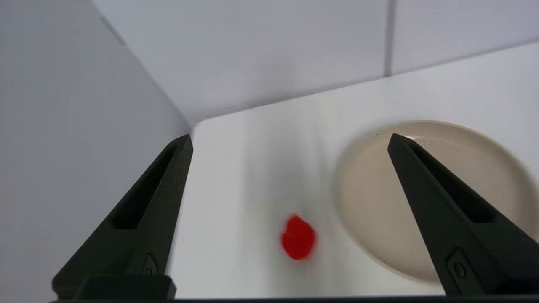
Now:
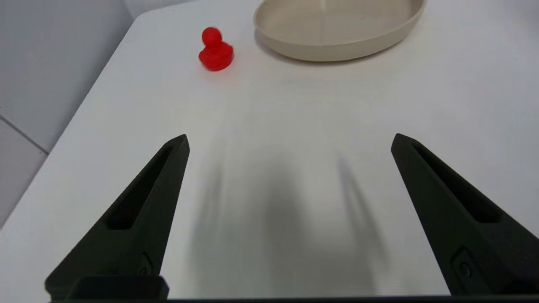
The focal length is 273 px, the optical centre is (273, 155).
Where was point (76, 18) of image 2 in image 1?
hidden
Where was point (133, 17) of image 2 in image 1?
[190, 126]
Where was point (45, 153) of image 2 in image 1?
out of view
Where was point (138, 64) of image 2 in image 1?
[214, 220]
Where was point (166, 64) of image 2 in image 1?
[243, 226]
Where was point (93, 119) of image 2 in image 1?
out of view
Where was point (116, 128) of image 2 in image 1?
out of view
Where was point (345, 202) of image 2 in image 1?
out of view
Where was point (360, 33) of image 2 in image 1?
hidden
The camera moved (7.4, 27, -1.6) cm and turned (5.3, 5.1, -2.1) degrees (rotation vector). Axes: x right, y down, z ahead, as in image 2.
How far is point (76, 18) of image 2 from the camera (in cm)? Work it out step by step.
Match in image 1: hidden, so can't triangulate
Estimated depth: about 39.3 cm
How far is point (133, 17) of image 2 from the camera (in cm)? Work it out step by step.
Match in image 1: (190, 126)
Lens distortion: small
Without the rotation = (190, 126) rotated by (-5.3, -5.1, 2.1) degrees = (164, 147)
Disparity in y = 147 - 17 = 130 px
Pixels from centre = 147 - 155 = -8 px
Depth = (focal length * move down - pixels from centre * move ahead) / disparity = (273 * 27 - (-8) * (-1.6)) / 130 = (7371 - 12.8) / 130 = 7358.2 / 130 = 56.6 cm
